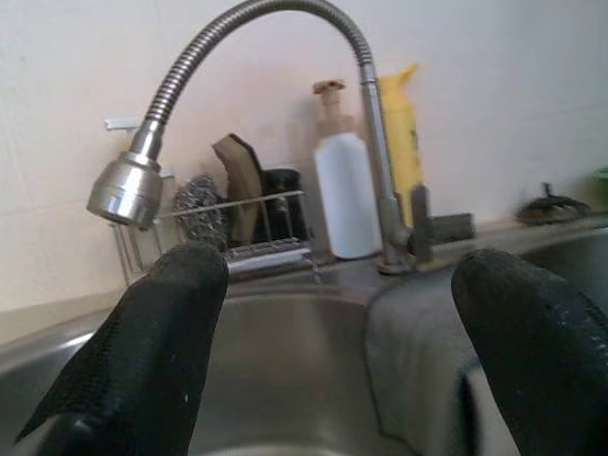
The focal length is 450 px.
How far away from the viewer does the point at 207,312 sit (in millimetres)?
88

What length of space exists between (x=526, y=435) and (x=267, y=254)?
40.0 centimetres

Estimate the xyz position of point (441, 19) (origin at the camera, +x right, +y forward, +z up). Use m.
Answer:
(0.160, 0.506, 0.243)

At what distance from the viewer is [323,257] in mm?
489

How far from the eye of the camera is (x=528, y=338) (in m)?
0.074

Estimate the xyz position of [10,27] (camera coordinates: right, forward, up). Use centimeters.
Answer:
(-32.7, 49.5, 22.3)

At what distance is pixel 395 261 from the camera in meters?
0.421

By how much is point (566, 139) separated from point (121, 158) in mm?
509

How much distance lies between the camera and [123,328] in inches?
2.56

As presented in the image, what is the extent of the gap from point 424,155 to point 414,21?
6.08 inches

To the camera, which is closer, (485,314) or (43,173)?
(485,314)

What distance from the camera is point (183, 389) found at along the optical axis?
0.238 feet

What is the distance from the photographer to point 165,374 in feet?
0.213

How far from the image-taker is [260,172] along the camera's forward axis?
45.1 cm

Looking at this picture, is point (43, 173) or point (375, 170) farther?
point (43, 173)

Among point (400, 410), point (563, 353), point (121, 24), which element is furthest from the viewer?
point (121, 24)

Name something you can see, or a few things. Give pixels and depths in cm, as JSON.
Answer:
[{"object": "gooseneck faucet", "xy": [226, 22], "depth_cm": 32.5}]

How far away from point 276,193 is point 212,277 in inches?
14.99
